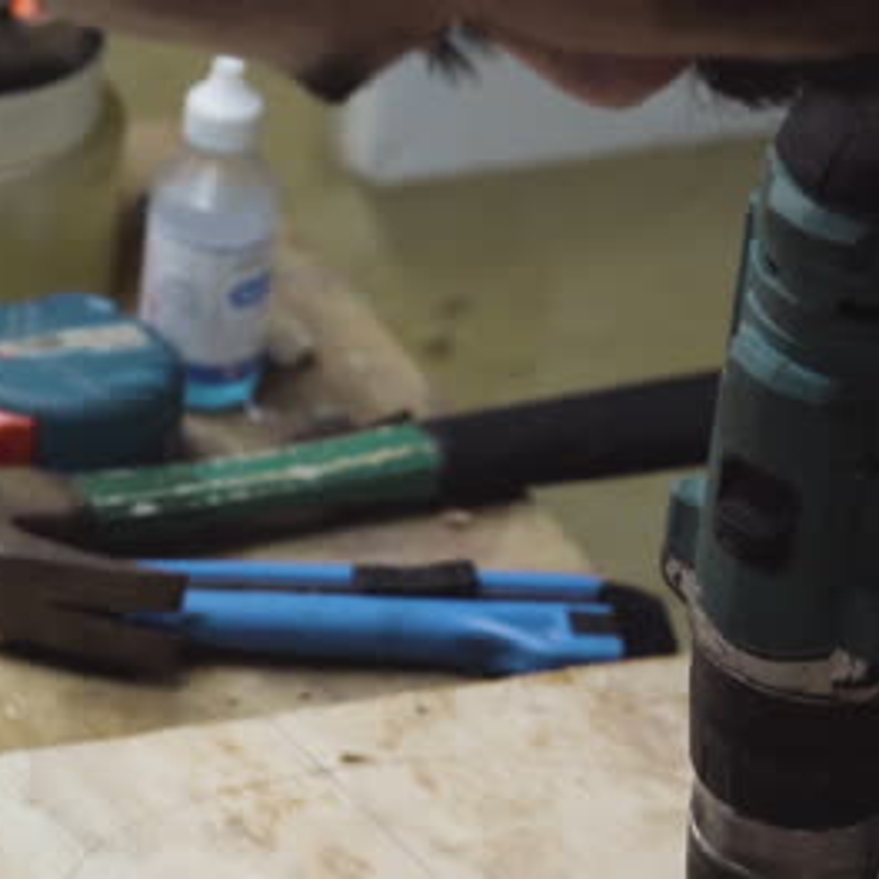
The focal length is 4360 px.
The surface at <364, 587> has a depth from the camera of 117.0 centimeters.
The distance from the camera to the green handled tool at <311, 471> is 119.7 centimeters.
The vector from the bottle cap at <224, 111> to the green handled tool at <311, 471> has a length of 11.4 centimeters.
